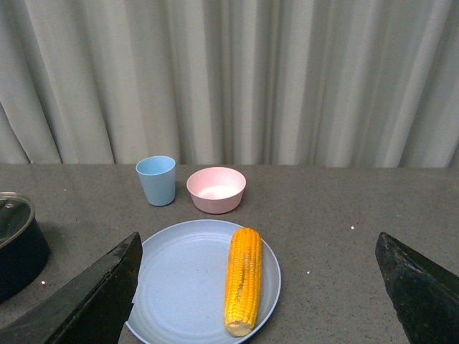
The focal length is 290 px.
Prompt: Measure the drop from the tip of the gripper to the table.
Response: 27.9 centimetres

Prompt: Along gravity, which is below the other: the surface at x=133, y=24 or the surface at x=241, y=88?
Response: the surface at x=241, y=88

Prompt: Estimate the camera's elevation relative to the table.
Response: 34.8 centimetres

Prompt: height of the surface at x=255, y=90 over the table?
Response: 19.4 centimetres

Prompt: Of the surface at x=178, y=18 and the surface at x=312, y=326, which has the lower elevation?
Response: the surface at x=312, y=326

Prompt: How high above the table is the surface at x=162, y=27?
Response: 32.5 centimetres

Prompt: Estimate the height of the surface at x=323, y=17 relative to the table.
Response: 34.2 centimetres

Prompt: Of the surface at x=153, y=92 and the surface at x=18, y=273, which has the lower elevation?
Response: the surface at x=18, y=273

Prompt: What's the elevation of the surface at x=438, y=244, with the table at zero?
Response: 0.0 centimetres

